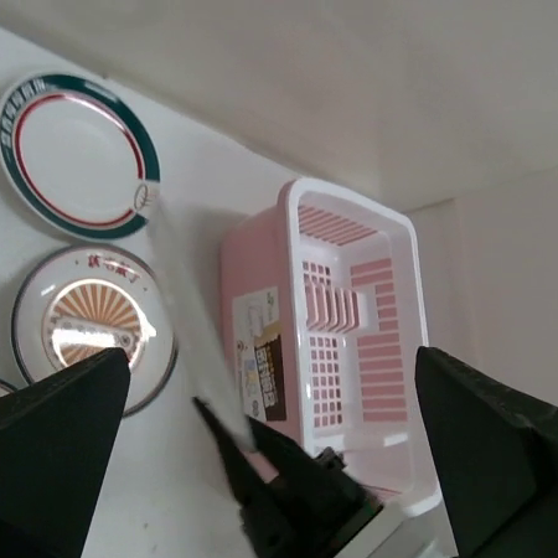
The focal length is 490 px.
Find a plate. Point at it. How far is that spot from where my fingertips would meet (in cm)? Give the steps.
Where the fingertips would meet: pixel (268, 357), depth ≈ 14.9 cm
Plate: pixel (89, 298), depth ≈ 48.8 cm
Ahead = object depth - fingertip depth = 48.8 - 14.9 = 33.9 cm
Right of the fingertips ≈ -19.3 cm
Down from the fingertips ≈ -2.2 cm
Straight-line distance = sqrt(ahead^2 + right^2 + down^2) = sqrt(33.9^2 + (-19.3)^2 + (-2.2)^2) = 39.1 cm
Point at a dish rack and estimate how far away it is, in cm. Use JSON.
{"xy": [324, 306], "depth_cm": 76.2}
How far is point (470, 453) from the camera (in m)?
0.107
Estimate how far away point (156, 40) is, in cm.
50.8
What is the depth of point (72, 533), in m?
0.113
